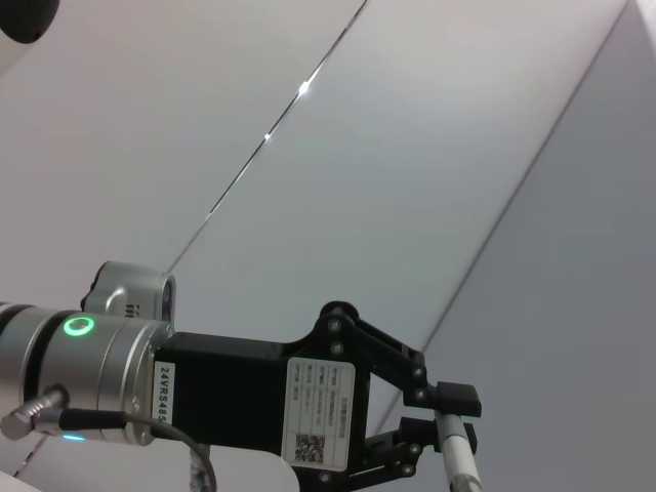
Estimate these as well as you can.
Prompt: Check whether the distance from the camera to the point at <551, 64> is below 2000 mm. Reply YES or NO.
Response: YES

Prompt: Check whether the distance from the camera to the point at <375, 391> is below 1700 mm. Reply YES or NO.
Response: YES

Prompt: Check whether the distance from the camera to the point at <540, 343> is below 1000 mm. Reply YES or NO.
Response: YES

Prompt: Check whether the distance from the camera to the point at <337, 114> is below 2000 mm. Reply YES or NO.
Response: YES

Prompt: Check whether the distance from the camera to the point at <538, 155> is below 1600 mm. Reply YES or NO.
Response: YES

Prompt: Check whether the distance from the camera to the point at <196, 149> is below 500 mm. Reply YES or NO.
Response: NO

